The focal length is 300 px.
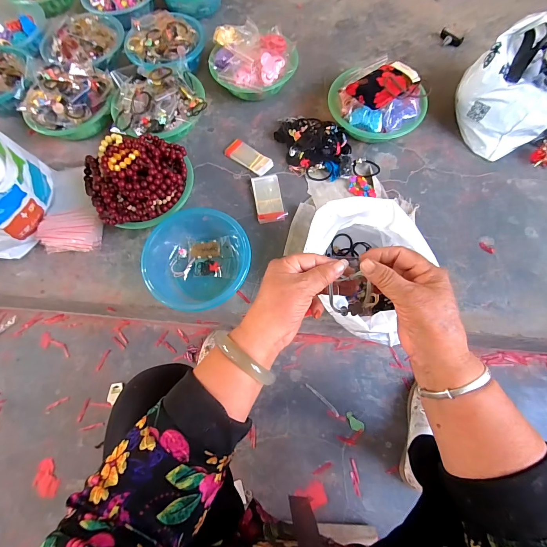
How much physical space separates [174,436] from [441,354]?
0.24 meters

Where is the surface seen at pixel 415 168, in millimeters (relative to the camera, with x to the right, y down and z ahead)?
(366, -271, 770)

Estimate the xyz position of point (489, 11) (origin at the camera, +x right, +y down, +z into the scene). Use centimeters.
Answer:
(69.7, -84.8, 96.5)

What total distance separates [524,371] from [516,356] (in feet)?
0.12

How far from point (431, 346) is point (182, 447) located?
23.6 centimetres

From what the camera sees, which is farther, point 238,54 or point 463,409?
point 238,54

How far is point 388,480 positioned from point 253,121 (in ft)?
3.20

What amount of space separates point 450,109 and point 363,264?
0.78 metres

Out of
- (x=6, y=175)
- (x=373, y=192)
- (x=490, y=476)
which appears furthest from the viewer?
(x=373, y=192)

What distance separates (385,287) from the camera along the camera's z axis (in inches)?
11.37

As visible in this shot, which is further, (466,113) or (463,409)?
(466,113)

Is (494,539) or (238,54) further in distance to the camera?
(238,54)

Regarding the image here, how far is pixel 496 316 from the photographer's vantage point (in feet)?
2.08

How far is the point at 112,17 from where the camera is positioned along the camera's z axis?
910 mm

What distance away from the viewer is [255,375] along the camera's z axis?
0.940 feet

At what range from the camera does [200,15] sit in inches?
37.90

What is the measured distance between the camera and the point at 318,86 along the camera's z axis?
2.851 ft

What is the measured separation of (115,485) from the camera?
0.815 feet

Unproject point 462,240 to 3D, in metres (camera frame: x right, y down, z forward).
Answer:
(0.444, -0.077, 0.699)

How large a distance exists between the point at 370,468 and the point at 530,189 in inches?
31.08

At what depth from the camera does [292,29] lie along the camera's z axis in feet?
3.14

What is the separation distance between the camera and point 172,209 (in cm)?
68.5

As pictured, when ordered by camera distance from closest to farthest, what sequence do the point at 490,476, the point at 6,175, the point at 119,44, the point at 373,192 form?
the point at 490,476
the point at 6,175
the point at 373,192
the point at 119,44
